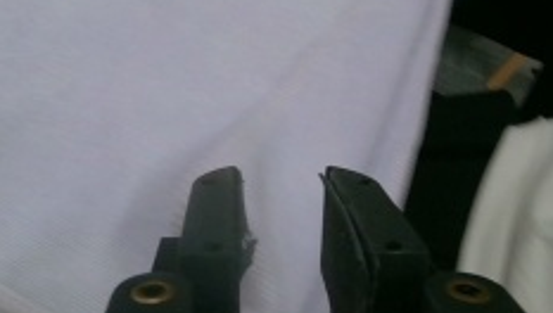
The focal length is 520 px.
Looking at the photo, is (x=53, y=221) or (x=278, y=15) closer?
(x=53, y=221)

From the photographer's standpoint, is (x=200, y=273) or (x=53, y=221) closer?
(x=200, y=273)

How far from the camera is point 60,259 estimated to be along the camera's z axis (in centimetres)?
15.8

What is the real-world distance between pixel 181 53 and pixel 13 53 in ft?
0.242

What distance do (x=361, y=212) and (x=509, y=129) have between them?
28.6 centimetres

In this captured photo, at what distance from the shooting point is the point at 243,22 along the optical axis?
0.881 ft

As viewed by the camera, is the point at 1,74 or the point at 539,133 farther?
the point at 539,133

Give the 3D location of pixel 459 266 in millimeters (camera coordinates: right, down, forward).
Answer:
(90, 55, 262)

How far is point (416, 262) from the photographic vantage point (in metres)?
0.075

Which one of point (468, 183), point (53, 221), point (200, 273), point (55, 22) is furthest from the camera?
point (468, 183)

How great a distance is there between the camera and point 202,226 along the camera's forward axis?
0.268ft

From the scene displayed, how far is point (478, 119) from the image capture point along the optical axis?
0.362 metres

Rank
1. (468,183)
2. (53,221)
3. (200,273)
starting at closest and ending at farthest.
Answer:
(200,273)
(53,221)
(468,183)

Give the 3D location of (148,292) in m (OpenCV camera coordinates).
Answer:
(-0.017, 0.018, 0.067)

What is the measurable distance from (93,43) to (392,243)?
0.625 feet

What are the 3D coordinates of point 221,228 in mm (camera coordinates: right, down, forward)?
(-9, 12, 81)

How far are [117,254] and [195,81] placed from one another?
9.7 centimetres

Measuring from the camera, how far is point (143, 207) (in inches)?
7.03

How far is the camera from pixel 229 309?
7.4cm

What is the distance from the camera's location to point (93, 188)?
18.0cm

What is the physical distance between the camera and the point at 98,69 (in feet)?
0.719

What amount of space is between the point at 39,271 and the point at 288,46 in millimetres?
167

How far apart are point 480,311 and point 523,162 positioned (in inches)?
10.72
